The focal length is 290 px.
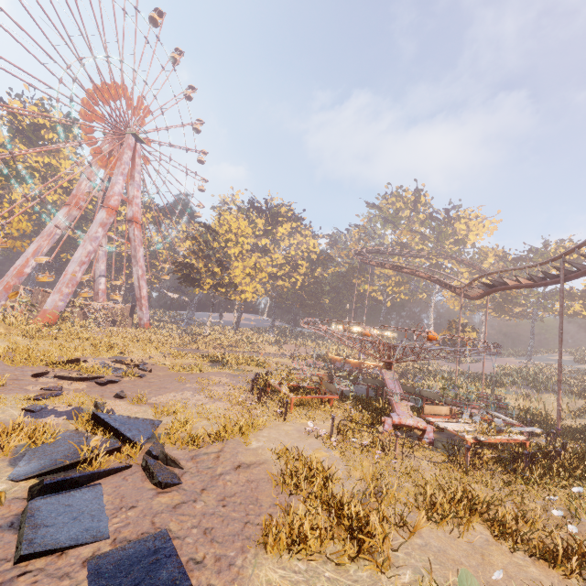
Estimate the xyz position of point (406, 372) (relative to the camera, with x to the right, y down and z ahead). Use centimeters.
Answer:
(1352, 947, 3503)

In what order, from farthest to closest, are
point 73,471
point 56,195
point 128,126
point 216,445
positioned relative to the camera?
point 56,195
point 128,126
point 216,445
point 73,471

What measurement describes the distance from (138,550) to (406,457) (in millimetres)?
7477

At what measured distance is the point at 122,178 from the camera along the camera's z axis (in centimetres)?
3856

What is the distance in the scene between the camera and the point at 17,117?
5256 centimetres

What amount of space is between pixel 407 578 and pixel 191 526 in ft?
11.5

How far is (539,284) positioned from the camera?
18.3m

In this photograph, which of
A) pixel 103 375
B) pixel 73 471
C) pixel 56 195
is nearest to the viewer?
pixel 73 471

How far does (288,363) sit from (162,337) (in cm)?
1928

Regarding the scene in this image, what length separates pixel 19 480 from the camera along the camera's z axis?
5.51 metres

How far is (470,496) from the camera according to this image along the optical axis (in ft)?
21.1

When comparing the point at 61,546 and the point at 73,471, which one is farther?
the point at 73,471

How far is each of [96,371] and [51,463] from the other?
413 inches

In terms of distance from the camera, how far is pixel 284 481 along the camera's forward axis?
6.72 meters

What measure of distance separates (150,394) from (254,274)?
34482mm

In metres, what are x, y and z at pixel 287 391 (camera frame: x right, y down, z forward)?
(-0.25, 4.15, 12.37)

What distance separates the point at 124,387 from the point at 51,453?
7.03 m

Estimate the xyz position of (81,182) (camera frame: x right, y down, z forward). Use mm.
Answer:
(-28214, -14686, 39000)

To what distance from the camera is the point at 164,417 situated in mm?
10031

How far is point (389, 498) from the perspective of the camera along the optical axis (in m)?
6.33

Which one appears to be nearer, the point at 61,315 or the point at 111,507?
the point at 111,507

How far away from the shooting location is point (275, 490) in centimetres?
653

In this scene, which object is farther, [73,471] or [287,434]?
[287,434]
